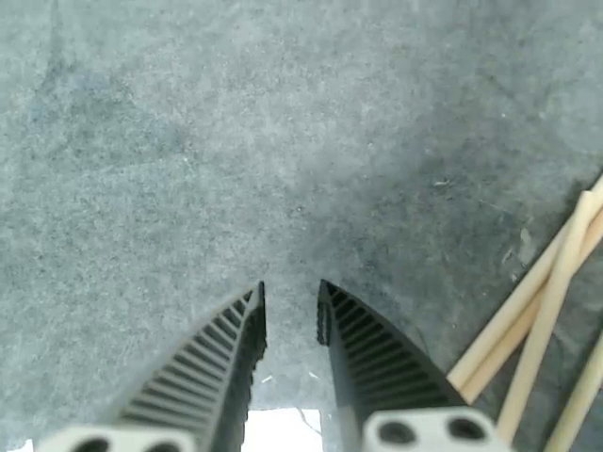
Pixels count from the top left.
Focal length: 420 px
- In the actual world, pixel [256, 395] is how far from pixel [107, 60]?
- I'd say 15.5 centimeters.
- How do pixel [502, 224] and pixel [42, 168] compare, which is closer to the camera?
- Going with pixel [502, 224].
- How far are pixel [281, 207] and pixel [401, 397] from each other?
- That's roughly 9.9 centimeters.
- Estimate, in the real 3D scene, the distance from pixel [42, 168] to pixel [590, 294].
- Around 22.3 centimeters.
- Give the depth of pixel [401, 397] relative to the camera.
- Close to 8.3 centimeters.
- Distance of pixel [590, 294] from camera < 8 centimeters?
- No
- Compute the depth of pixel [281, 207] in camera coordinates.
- That's 16.9 centimeters.
